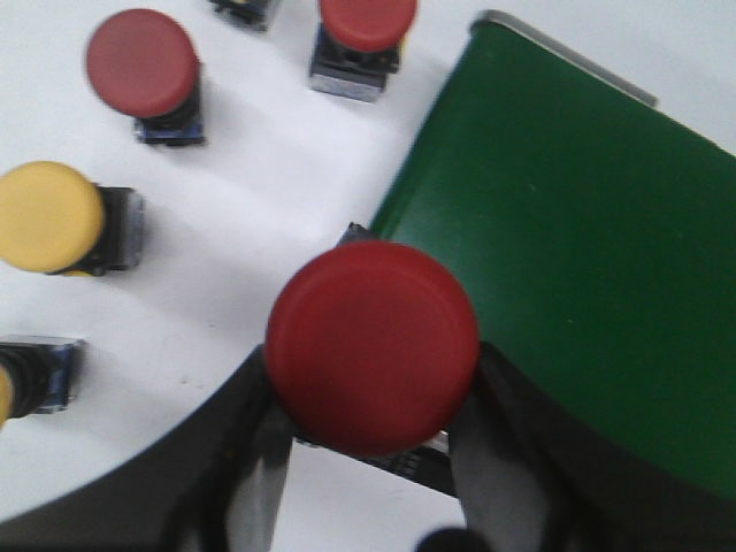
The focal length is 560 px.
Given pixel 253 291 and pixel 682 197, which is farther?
pixel 253 291

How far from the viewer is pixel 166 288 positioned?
269 mm

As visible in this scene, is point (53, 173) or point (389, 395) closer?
point (389, 395)

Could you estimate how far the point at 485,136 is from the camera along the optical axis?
8.68 inches

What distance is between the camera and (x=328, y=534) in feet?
0.897

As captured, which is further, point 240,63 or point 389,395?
point 240,63

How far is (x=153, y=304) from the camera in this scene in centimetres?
26.8

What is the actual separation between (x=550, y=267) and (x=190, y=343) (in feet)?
0.549

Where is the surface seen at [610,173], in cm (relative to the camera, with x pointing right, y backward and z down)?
(9.6, -22.6, -3.1)

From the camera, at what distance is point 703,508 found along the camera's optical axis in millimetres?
63

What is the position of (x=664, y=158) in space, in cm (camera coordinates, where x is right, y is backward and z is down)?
(11.9, -22.9, -3.7)

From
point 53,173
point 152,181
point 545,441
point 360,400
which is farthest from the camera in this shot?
point 152,181

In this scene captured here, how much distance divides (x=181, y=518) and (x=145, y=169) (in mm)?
237

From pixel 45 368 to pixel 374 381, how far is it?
0.188m

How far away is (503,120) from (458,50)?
8.8cm

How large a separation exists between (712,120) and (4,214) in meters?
0.335

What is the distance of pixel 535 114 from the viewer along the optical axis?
0.223 meters

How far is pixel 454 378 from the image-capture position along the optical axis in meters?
0.102

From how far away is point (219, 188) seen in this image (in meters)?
0.274

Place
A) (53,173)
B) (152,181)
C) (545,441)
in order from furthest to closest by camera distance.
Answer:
(152,181)
(53,173)
(545,441)

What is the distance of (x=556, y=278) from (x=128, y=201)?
0.593 feet

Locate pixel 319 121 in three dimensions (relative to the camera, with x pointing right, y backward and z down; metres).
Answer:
(-0.025, -0.282, -0.065)

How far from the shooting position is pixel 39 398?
0.749ft
